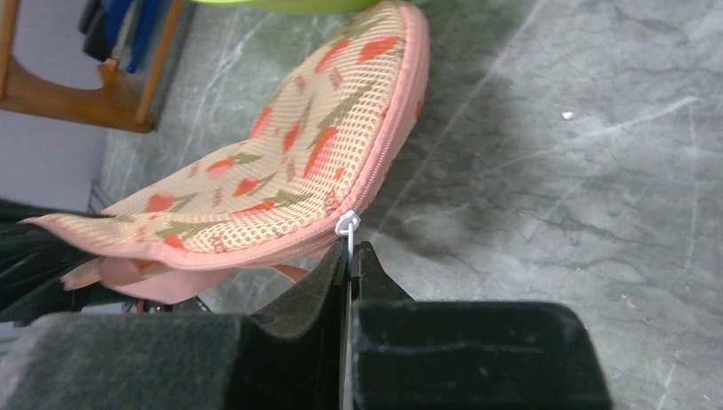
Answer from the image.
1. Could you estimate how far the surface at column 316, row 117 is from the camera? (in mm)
199
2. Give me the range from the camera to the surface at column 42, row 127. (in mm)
633
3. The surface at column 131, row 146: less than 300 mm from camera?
No.
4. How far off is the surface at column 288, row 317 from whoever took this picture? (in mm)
74
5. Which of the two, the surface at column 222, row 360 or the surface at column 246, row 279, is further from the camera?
surface at column 246, row 279
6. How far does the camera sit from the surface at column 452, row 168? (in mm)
220
